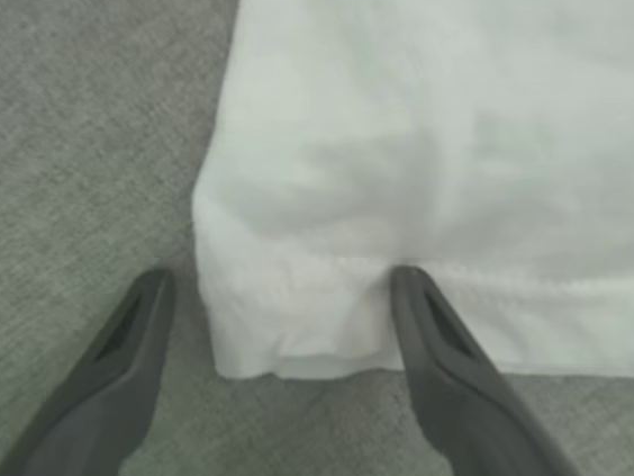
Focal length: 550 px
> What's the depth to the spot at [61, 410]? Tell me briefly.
The depth is 68 mm.
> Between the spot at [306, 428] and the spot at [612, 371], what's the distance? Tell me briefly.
My estimate is 57 mm.
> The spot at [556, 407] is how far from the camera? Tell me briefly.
Maybe 106 mm.
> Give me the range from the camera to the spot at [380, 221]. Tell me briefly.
94 mm, roughly.
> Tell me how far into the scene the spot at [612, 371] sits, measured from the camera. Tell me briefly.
105 mm.
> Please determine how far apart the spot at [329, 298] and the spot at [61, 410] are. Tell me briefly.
I'd say 47 mm.
